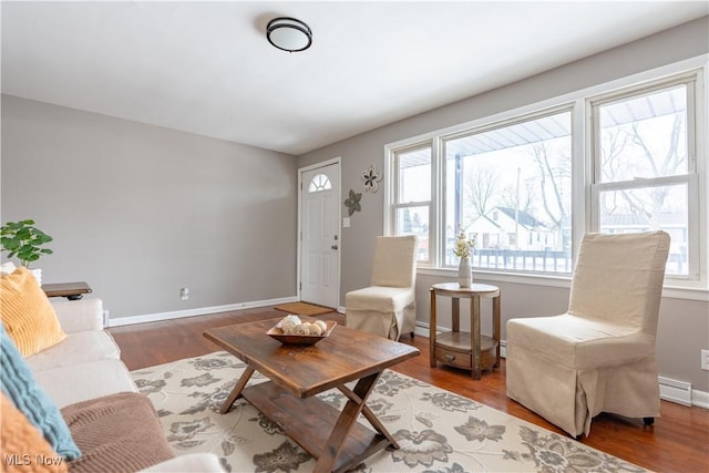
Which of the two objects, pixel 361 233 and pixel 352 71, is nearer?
pixel 352 71

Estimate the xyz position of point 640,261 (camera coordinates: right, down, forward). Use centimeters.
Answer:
(158, 14, 188)

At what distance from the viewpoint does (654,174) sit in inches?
87.7

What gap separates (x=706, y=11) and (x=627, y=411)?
7.62ft

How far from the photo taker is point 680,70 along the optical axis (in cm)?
211

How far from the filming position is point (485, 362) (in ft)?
8.16

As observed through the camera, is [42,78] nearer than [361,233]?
Yes

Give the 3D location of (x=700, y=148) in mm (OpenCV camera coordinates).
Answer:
(2074, -524, 2041)

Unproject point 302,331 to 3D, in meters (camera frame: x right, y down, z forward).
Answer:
(-0.24, 0.45, 1.61)

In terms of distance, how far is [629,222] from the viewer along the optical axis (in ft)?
7.61

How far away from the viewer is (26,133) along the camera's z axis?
10.8 feet

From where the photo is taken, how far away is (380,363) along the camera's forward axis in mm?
1392

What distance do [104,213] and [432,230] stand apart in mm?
3527

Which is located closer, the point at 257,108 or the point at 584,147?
the point at 584,147

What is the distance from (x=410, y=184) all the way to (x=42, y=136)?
376cm

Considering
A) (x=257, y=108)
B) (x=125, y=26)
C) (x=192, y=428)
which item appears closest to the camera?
(x=192, y=428)

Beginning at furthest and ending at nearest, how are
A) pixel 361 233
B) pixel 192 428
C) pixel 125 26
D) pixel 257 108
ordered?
pixel 361 233
pixel 257 108
pixel 125 26
pixel 192 428

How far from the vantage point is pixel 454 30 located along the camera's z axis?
7.22 ft

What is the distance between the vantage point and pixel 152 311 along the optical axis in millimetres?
3998

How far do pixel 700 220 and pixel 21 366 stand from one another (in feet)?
10.1

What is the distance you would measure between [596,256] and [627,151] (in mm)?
832

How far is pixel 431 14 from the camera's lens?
2.05 m

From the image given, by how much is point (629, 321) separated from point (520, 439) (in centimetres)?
89
